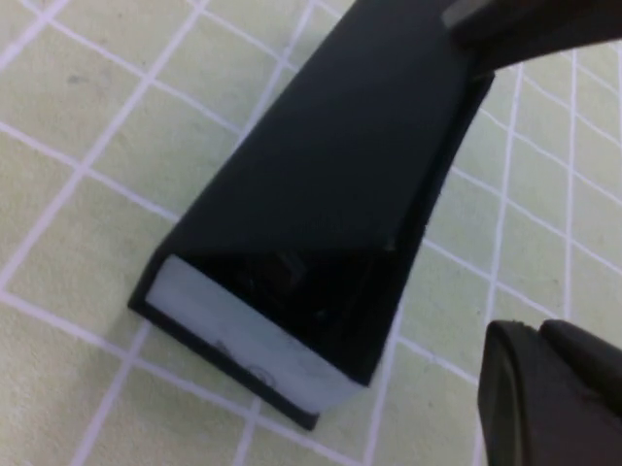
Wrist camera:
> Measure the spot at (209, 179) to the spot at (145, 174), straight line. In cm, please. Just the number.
2
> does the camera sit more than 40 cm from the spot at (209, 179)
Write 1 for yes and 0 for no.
0
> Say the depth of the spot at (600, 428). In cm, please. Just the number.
8
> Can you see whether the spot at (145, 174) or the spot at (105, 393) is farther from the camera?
spot at (145, 174)
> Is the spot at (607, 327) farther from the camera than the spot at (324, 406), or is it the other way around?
spot at (607, 327)
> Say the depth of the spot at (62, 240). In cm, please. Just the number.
17
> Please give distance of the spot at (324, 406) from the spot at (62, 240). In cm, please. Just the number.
9
